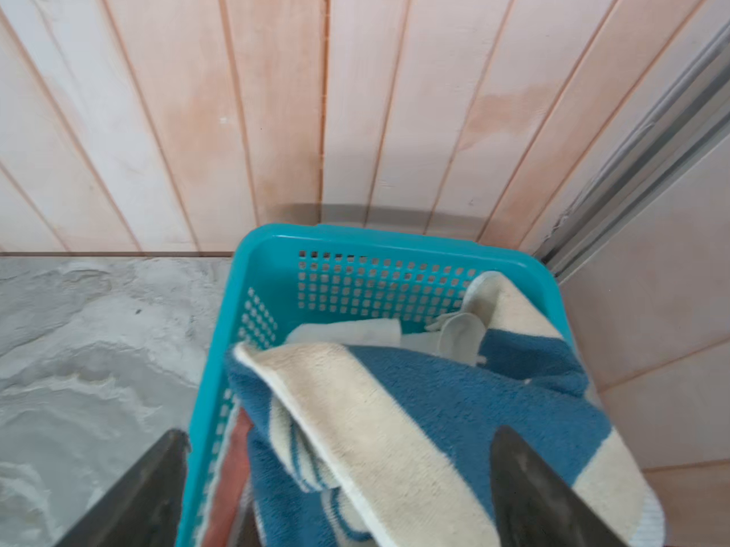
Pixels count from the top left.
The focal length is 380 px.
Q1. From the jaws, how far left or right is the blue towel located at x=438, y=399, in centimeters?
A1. For the blue towel located at x=438, y=399: 5.9 centimeters to the right.

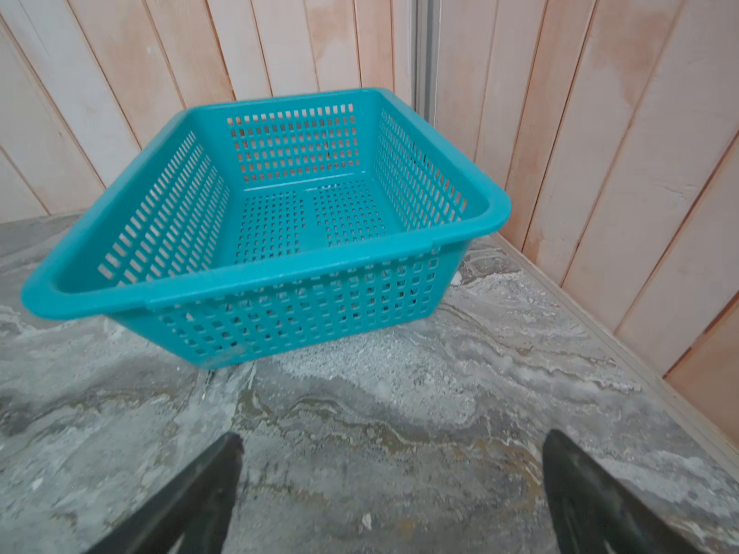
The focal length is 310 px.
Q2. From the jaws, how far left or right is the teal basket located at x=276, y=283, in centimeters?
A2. For the teal basket located at x=276, y=283: 5.4 centimeters to the left.

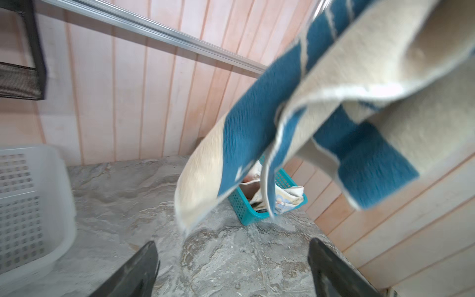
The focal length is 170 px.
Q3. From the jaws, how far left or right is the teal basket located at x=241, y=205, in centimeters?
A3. For the teal basket located at x=241, y=205: 3.1 centimeters to the right.

